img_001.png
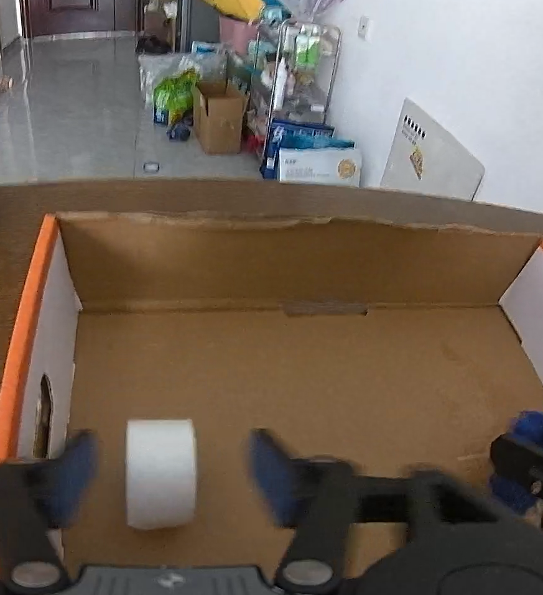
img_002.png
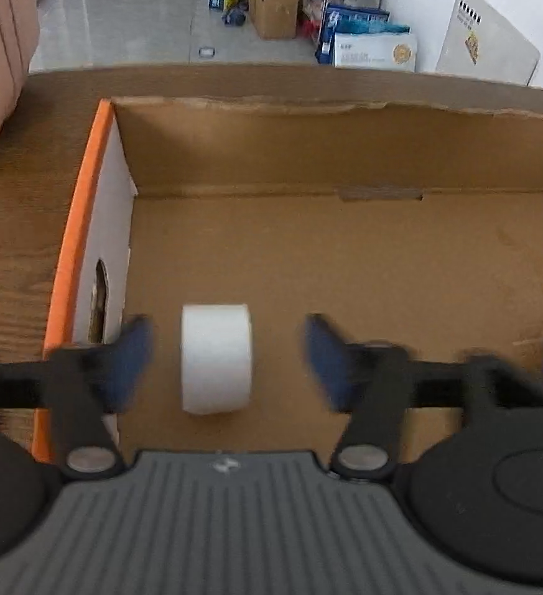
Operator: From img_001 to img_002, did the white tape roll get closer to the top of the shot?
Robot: Yes.
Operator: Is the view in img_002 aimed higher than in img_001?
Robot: No.
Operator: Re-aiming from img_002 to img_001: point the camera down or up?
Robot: Up.
